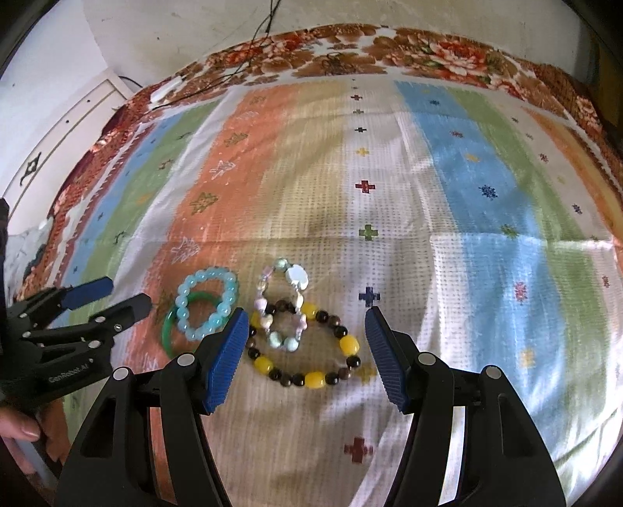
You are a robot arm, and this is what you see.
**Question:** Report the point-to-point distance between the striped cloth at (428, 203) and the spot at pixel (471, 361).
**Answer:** approximately 147 millimetres

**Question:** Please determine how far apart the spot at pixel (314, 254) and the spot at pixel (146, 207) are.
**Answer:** approximately 272 millimetres

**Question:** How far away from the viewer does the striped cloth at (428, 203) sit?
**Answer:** approximately 207 millimetres

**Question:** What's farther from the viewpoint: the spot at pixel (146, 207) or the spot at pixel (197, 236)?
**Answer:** the spot at pixel (146, 207)

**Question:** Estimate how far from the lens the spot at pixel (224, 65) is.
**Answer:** approximately 583 millimetres

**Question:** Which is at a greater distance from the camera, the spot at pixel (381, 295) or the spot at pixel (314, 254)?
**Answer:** the spot at pixel (314, 254)

